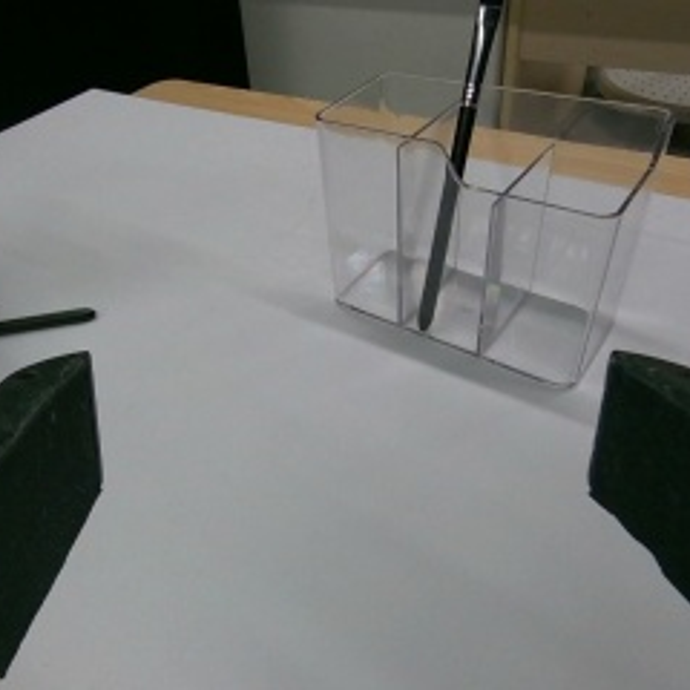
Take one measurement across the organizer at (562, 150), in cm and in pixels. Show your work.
Physical size ≈ 11.4 cm
Opposite edges: (429, 338), (504, 91)
Size in pixels = √((504 - 429)² + (338 - 91)²) = 258 px
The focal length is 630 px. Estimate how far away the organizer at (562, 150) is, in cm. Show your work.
Distance from the camera = focal length · physical size / size in pixels = 630 · 11.4 / 258 = 27.8 cm
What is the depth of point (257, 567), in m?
0.223
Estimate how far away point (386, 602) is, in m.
0.208
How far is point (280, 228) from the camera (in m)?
0.396
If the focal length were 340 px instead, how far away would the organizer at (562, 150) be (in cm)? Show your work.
Distance from the camera = focal length · physical size / size in pixels = 340 · 11.4 / 258 = 15.0 cm
